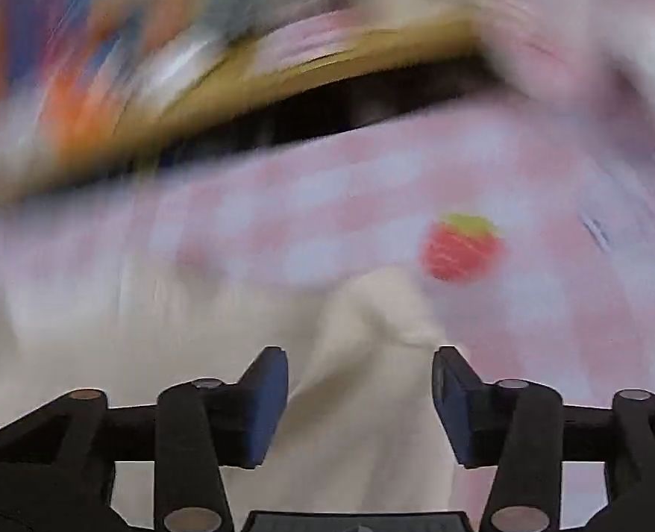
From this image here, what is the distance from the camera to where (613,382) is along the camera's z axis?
0.197 metres

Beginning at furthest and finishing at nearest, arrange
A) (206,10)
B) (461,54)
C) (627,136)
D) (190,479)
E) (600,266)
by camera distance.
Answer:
(206,10), (461,54), (627,136), (600,266), (190,479)

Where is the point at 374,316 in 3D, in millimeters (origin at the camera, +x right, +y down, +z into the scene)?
(21, 22, 246)

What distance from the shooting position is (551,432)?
7.6cm

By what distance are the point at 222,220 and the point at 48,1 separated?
230 millimetres

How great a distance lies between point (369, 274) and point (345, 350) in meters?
0.041

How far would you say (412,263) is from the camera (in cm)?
27.1

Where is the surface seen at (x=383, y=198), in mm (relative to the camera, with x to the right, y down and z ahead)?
(31, -38, 307)

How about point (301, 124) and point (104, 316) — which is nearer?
point (104, 316)

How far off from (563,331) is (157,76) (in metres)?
0.318

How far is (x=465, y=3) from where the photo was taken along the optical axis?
0.303 m

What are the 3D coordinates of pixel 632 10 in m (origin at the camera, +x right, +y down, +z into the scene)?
(0.140, -0.116, 0.210)

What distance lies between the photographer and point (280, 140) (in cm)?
37.6

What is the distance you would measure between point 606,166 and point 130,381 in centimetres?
27.0

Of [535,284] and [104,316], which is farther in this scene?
[104,316]

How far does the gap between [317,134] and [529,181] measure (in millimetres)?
151

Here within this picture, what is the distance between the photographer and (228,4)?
361 mm

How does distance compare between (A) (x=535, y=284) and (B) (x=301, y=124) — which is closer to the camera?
(A) (x=535, y=284)

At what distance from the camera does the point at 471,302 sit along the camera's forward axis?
246mm

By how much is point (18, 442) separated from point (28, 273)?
37.5 cm

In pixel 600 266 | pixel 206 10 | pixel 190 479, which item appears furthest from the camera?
pixel 206 10

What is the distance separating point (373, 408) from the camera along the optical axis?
221mm

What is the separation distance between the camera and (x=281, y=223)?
32.4cm
